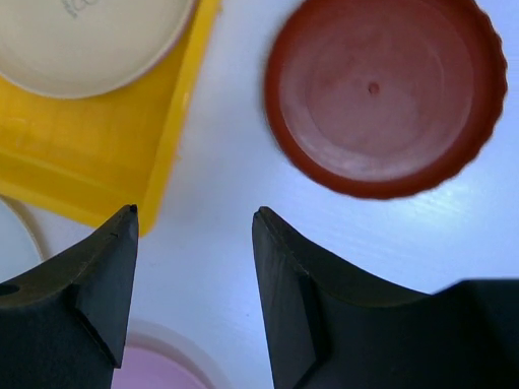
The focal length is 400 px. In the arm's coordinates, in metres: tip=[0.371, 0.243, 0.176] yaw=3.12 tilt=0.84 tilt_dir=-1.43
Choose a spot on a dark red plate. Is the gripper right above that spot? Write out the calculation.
Dark red plate: pixel (383, 80)
Spot straight below the gripper: (235, 176)
Offset right in the picture ≈ 0.115 m
Offset up in the picture ≈ 0.077 m
Picture right, in the arm's axes = (cos(yaw), sin(yaw)) = (cos(3.12), sin(3.12)) = (-1.000, 0.022)
Picture up, in the arm's axes = (-sin(yaw), cos(yaw)) = (-0.022, -1.000)
Move = offset right × picture right + offset up × picture up = 0.115 × (-1.000, 0.022) + 0.077 × (-0.022, -1.000) = (-0.117, -0.074) m
New position = tip + move = (0.371, 0.243) + (-0.117, -0.074) = (0.254, 0.169) m
Distance to move = √((-0.117)² + (-0.074)²) = 0.138 m
Lined up (within 0.02 m)? 0.138 ≥ 0.02, so no
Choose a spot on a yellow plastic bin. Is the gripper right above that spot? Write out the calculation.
Yellow plastic bin: pixel (187, 90)
Spot straight below the gripper: (235, 176)
Offset right in the picture ≈ -0.029 m
Offset up in the picture ≈ 0.063 m
Picture right, in the arm's axes = (cos(yaw), sin(yaw)) = (cos(3.12), sin(3.12)) = (-1.000, 0.022)
Picture up, in the arm's axes = (-sin(yaw), cos(yaw)) = (-0.022, -1.000)
Move = offset right × picture right + offset up × picture up = -0.029 × (-1.000, 0.022) + 0.063 × (-0.022, -1.000) = (0.028, -0.064) m
New position = tip + move = (0.371, 0.243) + (0.028, -0.064) = (0.399, 0.179) m
Distance to move = √(0.028² + (-0.064)²) = 0.070 m
Lined up (within 0.02 m)? 0.070 ≥ 0.02, so no
